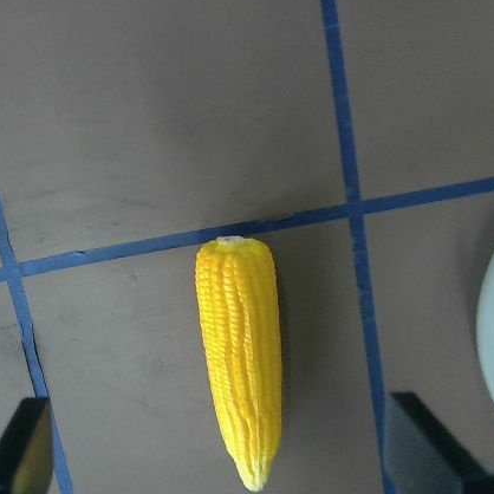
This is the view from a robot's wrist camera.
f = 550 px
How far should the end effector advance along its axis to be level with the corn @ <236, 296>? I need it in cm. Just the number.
17.5

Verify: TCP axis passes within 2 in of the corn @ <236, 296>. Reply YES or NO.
YES

